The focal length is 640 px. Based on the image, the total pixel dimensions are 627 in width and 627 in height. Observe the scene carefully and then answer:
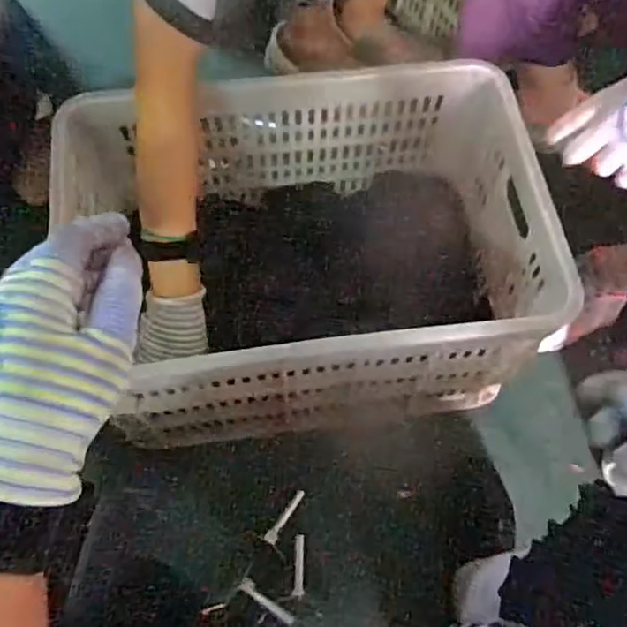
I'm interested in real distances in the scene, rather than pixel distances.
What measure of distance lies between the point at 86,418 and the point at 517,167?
59.7 cm

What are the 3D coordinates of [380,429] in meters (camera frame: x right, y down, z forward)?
(0.090, 0.156, 0.854)

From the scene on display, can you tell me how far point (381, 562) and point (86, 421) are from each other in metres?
0.595

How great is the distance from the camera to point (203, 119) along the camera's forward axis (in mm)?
787

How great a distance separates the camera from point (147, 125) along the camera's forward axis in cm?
70.4

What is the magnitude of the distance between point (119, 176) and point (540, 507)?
27.45 inches

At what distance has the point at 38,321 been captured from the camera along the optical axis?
298mm

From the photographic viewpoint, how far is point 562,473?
866mm

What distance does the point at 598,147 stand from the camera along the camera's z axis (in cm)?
54.8

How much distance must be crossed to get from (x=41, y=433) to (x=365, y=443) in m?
0.602

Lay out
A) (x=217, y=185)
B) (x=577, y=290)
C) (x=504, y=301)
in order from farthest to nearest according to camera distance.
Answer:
1. (x=217, y=185)
2. (x=504, y=301)
3. (x=577, y=290)

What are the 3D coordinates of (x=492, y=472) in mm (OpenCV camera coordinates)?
(231, 206, 820)

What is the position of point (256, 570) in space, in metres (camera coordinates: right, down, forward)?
(-0.070, 0.316, 0.783)

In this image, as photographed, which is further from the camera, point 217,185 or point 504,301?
point 217,185

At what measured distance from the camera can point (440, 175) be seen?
0.929m

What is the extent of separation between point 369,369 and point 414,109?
35.5 centimetres

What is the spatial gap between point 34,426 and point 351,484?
23.60 inches

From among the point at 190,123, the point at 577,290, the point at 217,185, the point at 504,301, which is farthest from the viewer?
the point at 217,185

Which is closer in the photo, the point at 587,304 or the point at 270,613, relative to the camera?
the point at 270,613

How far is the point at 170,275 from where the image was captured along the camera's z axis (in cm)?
74.9

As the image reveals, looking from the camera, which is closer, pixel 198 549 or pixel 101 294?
pixel 101 294

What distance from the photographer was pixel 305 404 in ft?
2.805

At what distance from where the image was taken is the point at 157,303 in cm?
74.5
